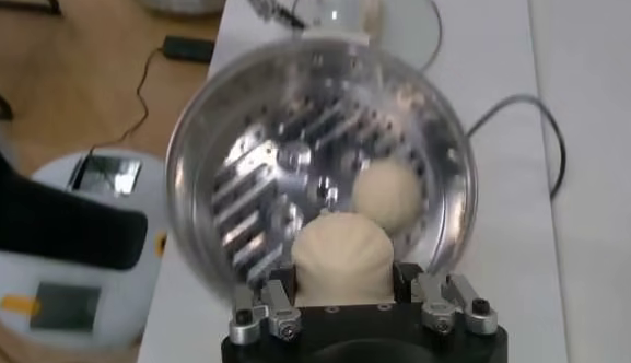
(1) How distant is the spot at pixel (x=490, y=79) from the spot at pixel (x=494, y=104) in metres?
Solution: 0.050 m.
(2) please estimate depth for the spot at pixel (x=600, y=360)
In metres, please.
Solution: 0.492 m.
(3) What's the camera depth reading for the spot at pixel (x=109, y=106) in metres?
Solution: 1.478 m.
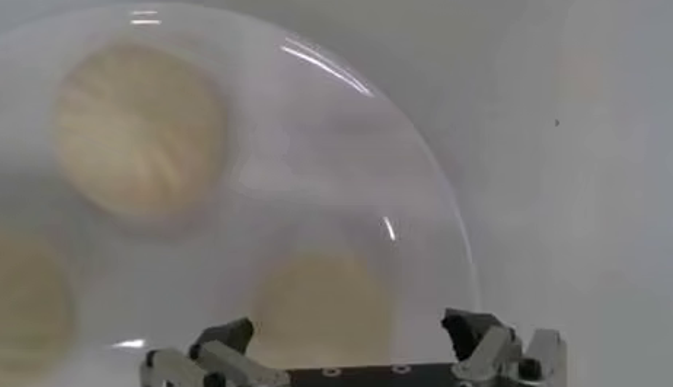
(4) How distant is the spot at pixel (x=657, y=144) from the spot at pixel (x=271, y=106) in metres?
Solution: 0.289 m.
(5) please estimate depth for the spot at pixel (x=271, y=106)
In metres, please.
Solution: 0.265 m.
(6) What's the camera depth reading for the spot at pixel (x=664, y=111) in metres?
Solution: 0.366 m.
